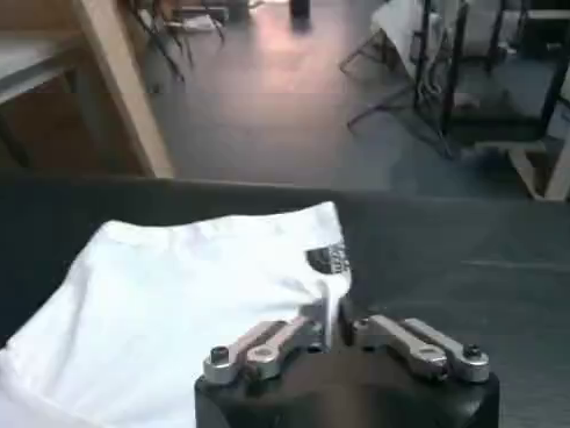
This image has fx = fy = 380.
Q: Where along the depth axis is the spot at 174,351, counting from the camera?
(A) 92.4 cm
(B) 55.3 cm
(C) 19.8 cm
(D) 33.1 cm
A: C
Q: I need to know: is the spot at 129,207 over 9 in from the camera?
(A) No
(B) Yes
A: B
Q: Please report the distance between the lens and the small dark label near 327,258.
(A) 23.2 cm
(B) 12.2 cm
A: A
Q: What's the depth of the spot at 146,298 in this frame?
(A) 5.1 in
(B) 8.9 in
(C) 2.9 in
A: B
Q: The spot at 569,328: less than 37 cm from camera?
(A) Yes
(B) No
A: A
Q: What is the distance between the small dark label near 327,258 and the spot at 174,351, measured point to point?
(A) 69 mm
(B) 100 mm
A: B
